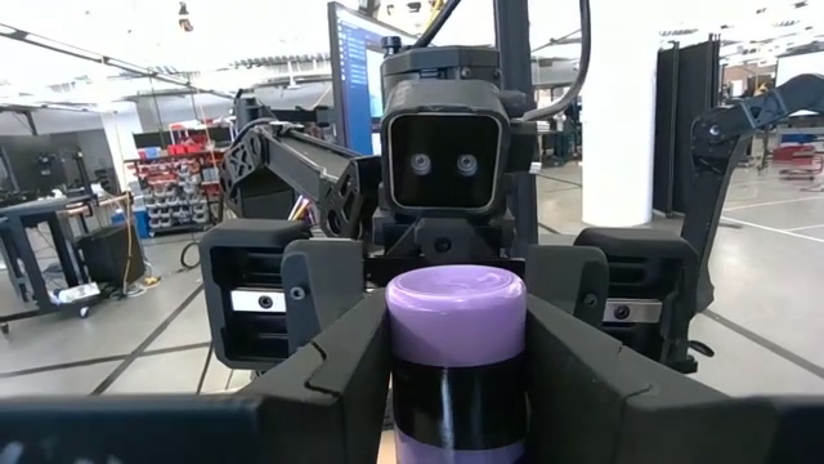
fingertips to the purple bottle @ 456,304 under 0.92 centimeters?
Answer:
no
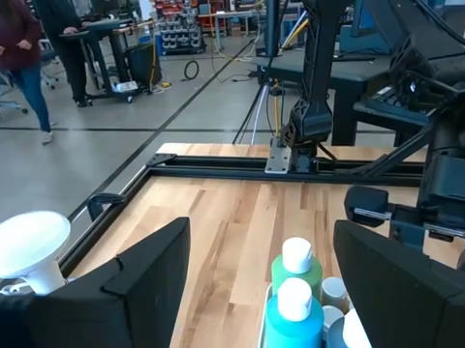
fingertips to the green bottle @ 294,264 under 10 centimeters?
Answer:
no
